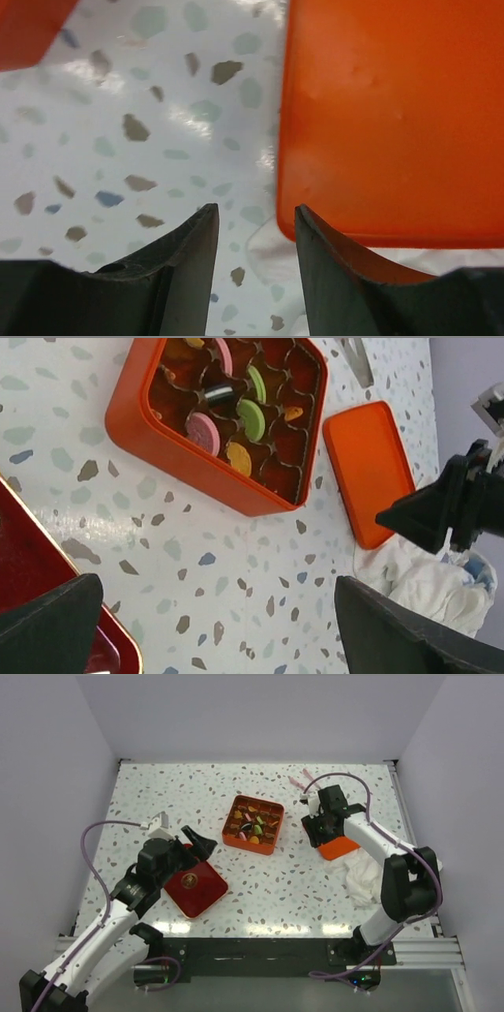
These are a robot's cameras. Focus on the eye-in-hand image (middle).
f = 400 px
[request] sideways move needed to align with the red tin @ 5,566?
[reply] Left by 13.9 cm
[request] how far forward must the claw go to be level with the red tin @ 5,566
[reply] 6.6 cm
